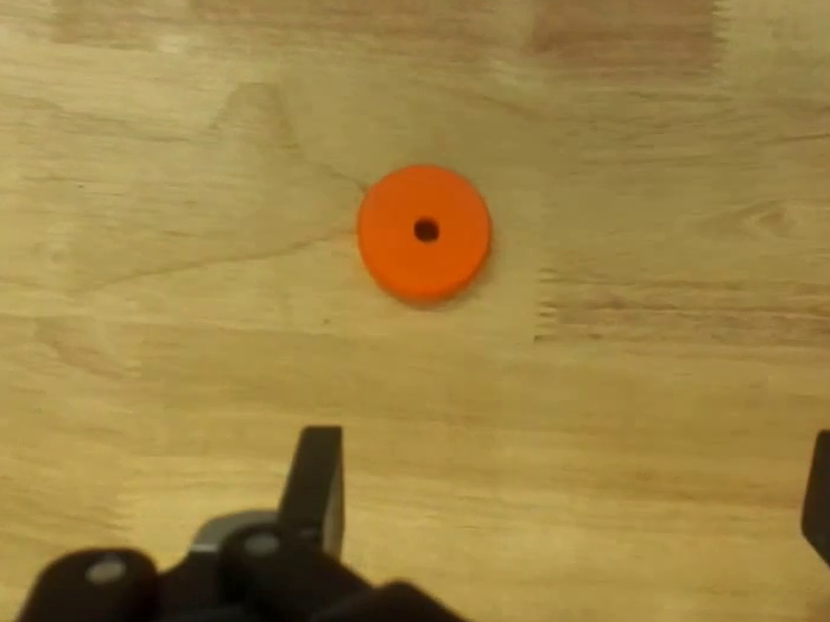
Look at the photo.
The slightly wider red-orange disc seen at column 425, row 220 — depth? Report lengths in centimetres. No need to be exact. Say it as you would aloud. Twenty-four centimetres
Taking depth into account, what's the distance between the slightly wider red-orange disc seen at column 425, row 220 and the pale wooden board seen at column 24, row 140? Report lengths in centimetres. No need to be exact. Say it as you would aloud. Eleven centimetres
Tell me how wide the slightly wider red-orange disc seen at column 425, row 220 is. Report lengths in centimetres. No need to be exact. Say it as you would aloud. Four centimetres
